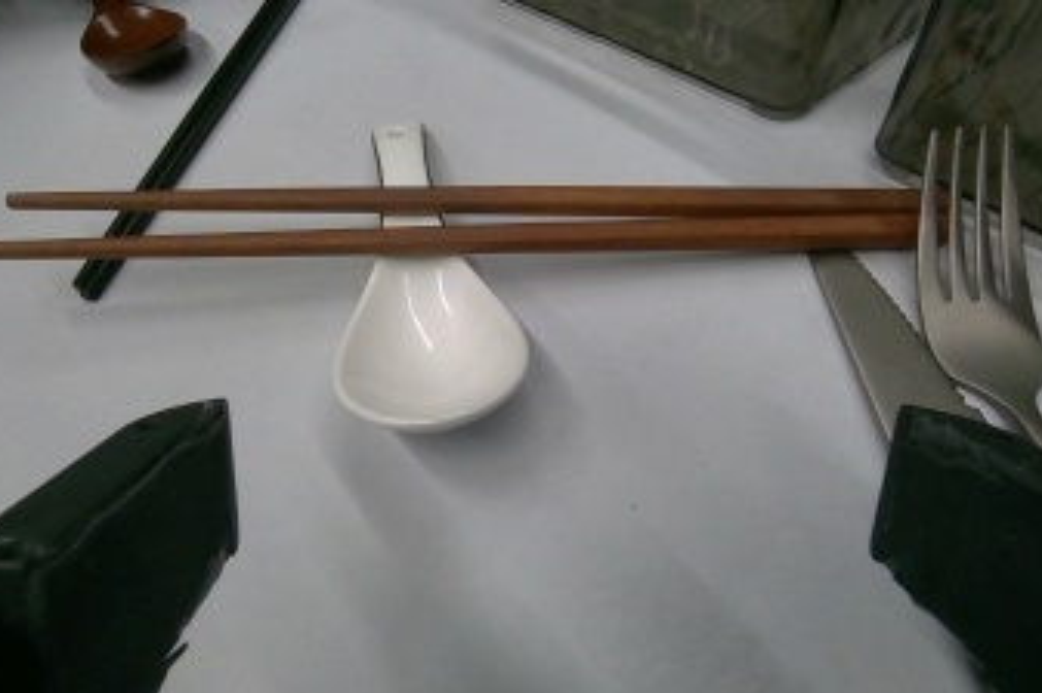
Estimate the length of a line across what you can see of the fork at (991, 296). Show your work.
Actual size ≈ 2.3 cm
Opposite edges: (923, 308), (1029, 290)
Apparent size = √((1029 - 923)² + (308 - 290)²) = 108 px
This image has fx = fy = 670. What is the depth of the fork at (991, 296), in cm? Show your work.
Depth = focal length × actual size / apparent size = 670 × 2.3 / 108 = 14.3 cm
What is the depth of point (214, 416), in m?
0.074
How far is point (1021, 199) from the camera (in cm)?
16.0
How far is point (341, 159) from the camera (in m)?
0.220
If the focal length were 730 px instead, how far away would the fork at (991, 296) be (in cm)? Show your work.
Depth = focal length × actual size / apparent size = 730 × 2.3 / 108 = 15.5 cm
